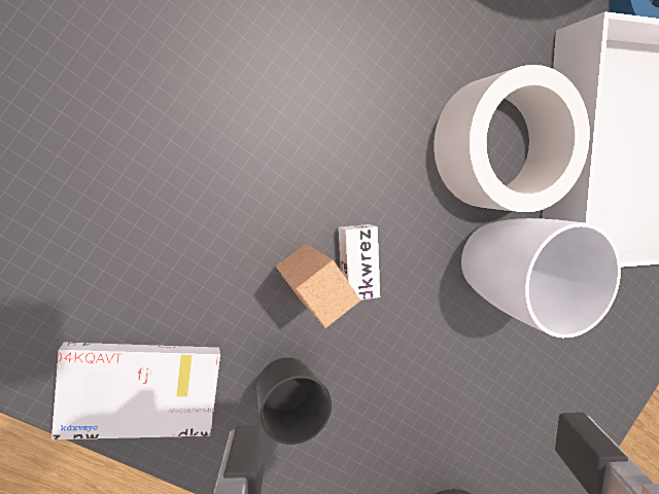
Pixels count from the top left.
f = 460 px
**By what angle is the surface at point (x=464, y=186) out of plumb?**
0°.

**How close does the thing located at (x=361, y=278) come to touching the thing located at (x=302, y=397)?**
5.7 centimeters.

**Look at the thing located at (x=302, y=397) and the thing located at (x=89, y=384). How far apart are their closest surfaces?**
3.0 centimeters.

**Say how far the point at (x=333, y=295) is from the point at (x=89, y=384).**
16.9 centimeters.

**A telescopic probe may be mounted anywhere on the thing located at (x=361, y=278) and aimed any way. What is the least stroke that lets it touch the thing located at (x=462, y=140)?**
7.1 centimeters.

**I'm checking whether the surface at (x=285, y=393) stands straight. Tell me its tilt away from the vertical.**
90°.

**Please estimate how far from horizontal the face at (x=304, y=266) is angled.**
90°.

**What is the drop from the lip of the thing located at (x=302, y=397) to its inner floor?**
3.8 centimeters.

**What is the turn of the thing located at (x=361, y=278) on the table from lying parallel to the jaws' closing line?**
88°.

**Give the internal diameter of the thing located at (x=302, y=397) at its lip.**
4.7 centimeters.

